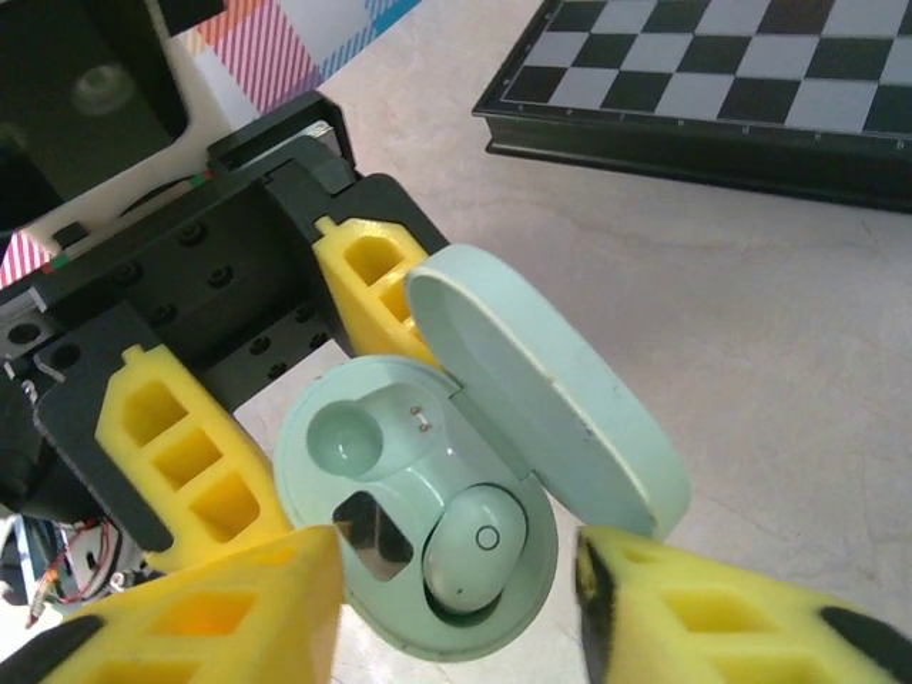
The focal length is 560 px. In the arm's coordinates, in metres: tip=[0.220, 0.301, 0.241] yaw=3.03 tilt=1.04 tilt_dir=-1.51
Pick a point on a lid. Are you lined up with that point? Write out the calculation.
Lid: at (577, 428)
Where the gripper would land if it went straight down: (460, 556)
Gap right in the image ~ 0.024 m
Gap up in the image ~ 0.011 m
Image right, in the arm's axes = (cos(yaw), sin(yaw)) = (cos(3.03), sin(3.03)) = (-0.994, 0.111)
Image up, in the arm's axes = (-sin(yaw), cos(yaw)) = (-0.111, -0.994)
Move = gap right * image right + gap up * image up = 0.024 * (-0.994, 0.111) + 0.011 * (-0.111, -0.994) = (-0.025, -0.008) m
Target = tip + move = (0.220, 0.301) + (-0.025, -0.008) = (0.195, 0.293) m
Distance to move = sqrt((-0.025)**2 + (-0.008)**2) = 0.026 m
Lined up (within 0.02 m)? 0.026 >= 0.02, so no
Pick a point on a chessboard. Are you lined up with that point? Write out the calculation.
Chessboard: at (805, 79)
Where the gripper would land if it went straight down: (460, 556)
Gap right in the image ~ 0.179 m
Gap up in the image ~ 0.303 m
Image right, in the arm's axes = (cos(yaw), sin(yaw)) = (cos(3.03), sin(3.03)) = (-0.994, 0.111)
Image up, in the arm's axes = (-sin(yaw), cos(yaw)) = (-0.111, -0.994)
Move = gap right * image right + gap up * image up = 0.179 * (-0.994, 0.111) + 0.303 * (-0.111, -0.994) = (-0.212, -0.281) m
Target = tip + move = (0.220, 0.301) + (-0.212, -0.281) = (0.008, 0.020) m
Distance to move = sqrt((-0.212)**2 + (-0.281)**2) = 0.352 m
Lined up (within 0.02 m)? 0.352 >= 0.02, so no
